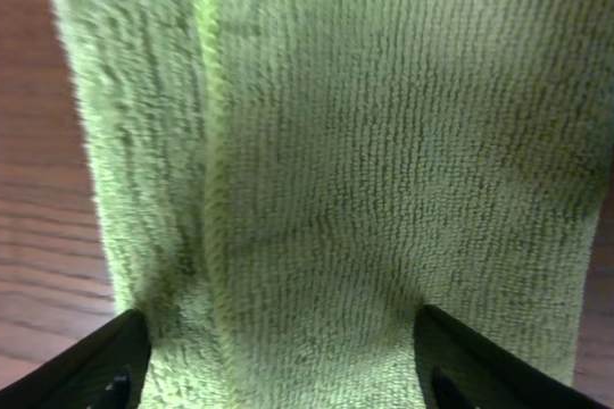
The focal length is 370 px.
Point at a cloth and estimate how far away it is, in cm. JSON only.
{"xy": [349, 148], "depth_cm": 10.0}
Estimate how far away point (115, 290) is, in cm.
12.3
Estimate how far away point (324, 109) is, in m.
0.099
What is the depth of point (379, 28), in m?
0.094
